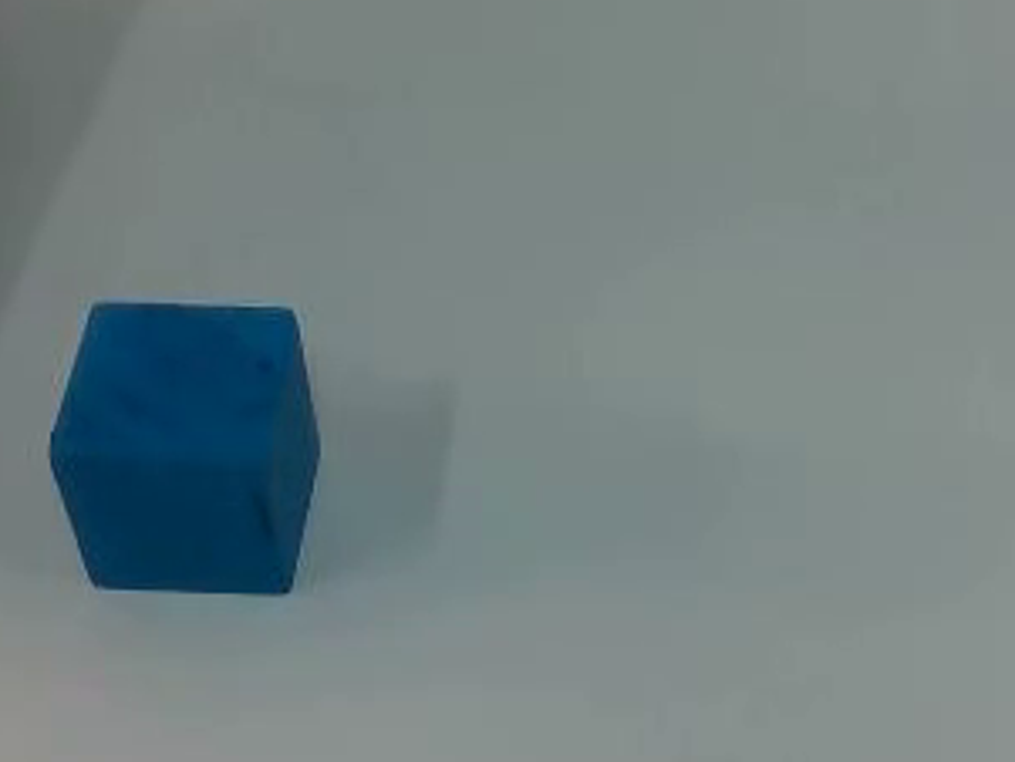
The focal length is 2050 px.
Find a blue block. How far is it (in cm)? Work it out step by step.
Position in the image: (180, 443)
Edge pixels: (180, 587), (189, 308)
Span in pixels = √((189 - 180)² + (587 - 308)²) = 279 px
Physical span ≈ 6.7 cm
Distance = focal length · physical span / span in pixels = 2050 · 6.7 / 279 = 49.2 cm
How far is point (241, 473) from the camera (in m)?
0.464
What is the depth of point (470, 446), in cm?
52.9
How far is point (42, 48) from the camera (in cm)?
63.9
